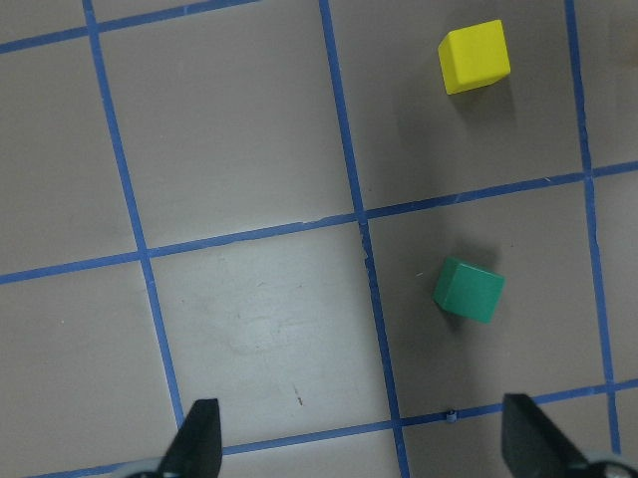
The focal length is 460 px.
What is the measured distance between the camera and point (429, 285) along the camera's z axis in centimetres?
49.9

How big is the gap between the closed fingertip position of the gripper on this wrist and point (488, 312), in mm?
326

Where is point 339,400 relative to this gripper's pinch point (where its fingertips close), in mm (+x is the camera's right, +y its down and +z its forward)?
(7, 121, 356)

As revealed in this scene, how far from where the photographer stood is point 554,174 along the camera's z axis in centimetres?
48.2

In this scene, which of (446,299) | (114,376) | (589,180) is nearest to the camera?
(446,299)

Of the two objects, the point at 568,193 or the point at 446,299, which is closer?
the point at 446,299

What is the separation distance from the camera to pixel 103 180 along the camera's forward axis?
0.490 m

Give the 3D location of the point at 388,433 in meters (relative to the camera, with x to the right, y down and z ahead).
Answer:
(0.075, 0.217, 0.520)

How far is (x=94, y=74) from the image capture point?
477 millimetres

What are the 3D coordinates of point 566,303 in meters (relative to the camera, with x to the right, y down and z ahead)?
(0.265, 0.067, 0.499)

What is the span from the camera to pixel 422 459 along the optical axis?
52.3 cm

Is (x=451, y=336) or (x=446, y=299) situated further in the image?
(x=451, y=336)

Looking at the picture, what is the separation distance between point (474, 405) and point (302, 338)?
0.206m

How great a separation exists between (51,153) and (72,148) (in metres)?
0.023

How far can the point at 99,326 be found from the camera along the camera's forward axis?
0.510 m

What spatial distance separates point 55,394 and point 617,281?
2.076ft

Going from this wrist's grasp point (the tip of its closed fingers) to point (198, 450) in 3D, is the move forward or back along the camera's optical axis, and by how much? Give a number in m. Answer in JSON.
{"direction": "back", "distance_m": 0.038}

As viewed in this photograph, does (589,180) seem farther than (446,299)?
Yes

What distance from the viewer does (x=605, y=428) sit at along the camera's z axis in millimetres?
516

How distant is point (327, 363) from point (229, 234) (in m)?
0.178

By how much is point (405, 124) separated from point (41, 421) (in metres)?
0.523

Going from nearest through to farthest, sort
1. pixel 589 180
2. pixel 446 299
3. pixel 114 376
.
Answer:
pixel 446 299 → pixel 589 180 → pixel 114 376

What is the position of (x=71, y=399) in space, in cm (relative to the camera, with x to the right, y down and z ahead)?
(-28.3, 18.0, 52.1)

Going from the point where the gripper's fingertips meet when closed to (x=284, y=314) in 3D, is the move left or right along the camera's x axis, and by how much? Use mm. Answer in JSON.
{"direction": "left", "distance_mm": 53}

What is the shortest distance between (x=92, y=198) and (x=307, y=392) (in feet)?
1.033

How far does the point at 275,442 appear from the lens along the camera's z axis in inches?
20.61

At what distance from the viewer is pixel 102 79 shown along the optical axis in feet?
1.568
